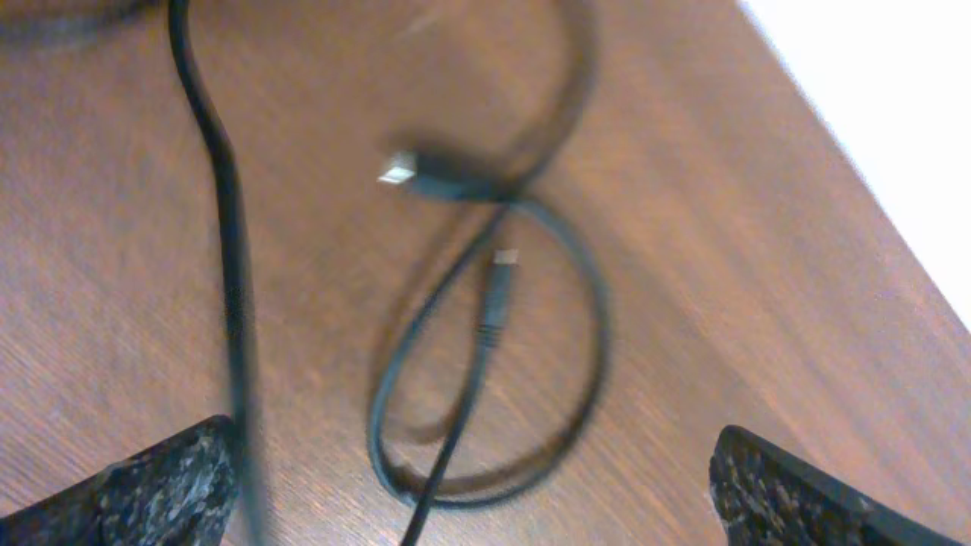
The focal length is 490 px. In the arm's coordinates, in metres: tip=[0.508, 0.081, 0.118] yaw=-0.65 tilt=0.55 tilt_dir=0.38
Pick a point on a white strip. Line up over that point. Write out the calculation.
White strip: at (911, 122)
Going straight down, the gripper lands at: (398, 354)
Gap right in the picture: about 0.267 m
Gap up in the picture: about 0.119 m
Picture right, in the arm's axes = (cos(yaw), sin(yaw)) = (cos(-0.65), sin(-0.65)) = (0.796, -0.605)
Picture up, in the arm's axes = (-sin(yaw), cos(yaw)) = (0.605, 0.796)
Move = gap right * picture right + gap up * picture up = 0.267 * (0.796, -0.605) + 0.119 * (0.605, 0.796) = (0.285, -0.067) m
Target = tip + move = (0.508, 0.081) + (0.285, -0.067) = (0.793, 0.014) m
Distance to move = sqrt(0.285^2 + (-0.067)^2) = 0.293 m
Lined up to begin with (within 0.02 m)? 0.293 >= 0.02, so no
